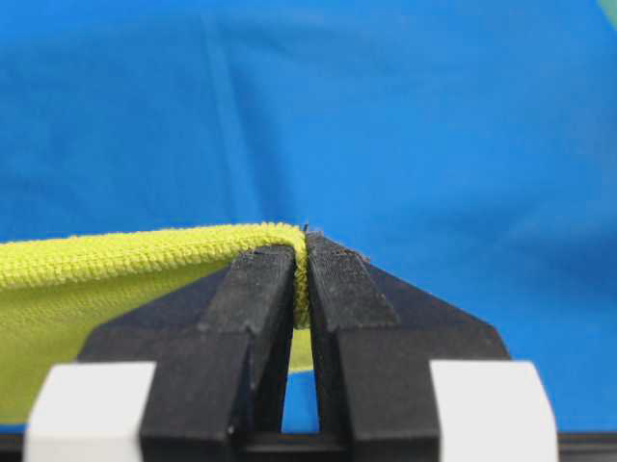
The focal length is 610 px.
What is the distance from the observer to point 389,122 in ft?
1.227

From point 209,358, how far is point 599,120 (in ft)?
1.176

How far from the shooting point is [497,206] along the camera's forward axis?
1.150 feet

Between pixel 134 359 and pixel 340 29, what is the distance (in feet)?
1.172

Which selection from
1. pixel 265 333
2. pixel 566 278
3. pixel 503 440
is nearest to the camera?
pixel 503 440

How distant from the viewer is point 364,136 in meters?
0.371

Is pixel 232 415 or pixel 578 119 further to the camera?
pixel 578 119

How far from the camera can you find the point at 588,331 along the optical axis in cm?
32.1

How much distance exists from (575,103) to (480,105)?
0.190 feet

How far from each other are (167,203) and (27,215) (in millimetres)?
82

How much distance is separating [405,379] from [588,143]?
0.337m

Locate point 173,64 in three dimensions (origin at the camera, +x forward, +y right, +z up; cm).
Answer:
(39.5, -8.0, 10.5)

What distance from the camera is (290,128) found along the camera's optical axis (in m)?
0.374

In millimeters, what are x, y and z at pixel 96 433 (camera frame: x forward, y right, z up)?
(67, -22, -23)

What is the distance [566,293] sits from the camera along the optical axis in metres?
0.330

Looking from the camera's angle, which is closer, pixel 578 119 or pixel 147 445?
pixel 147 445

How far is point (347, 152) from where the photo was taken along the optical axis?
367 mm

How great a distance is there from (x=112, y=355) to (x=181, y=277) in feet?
0.212

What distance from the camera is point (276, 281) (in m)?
0.114

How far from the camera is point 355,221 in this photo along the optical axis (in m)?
0.349

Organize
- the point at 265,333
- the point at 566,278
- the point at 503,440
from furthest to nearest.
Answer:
the point at 566,278, the point at 265,333, the point at 503,440

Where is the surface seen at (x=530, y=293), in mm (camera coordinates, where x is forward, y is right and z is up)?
(330, 126, -36)

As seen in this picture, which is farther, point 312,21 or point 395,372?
point 312,21
